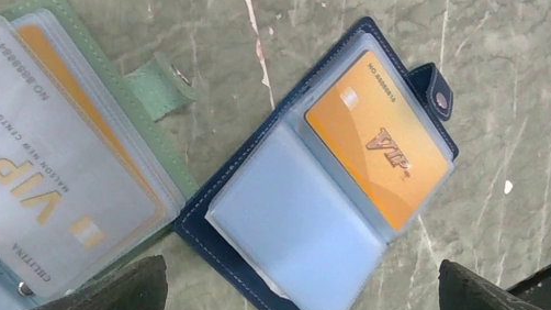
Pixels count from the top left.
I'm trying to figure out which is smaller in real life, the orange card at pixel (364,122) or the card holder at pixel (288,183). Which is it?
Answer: The orange card
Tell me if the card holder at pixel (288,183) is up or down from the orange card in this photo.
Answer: Down
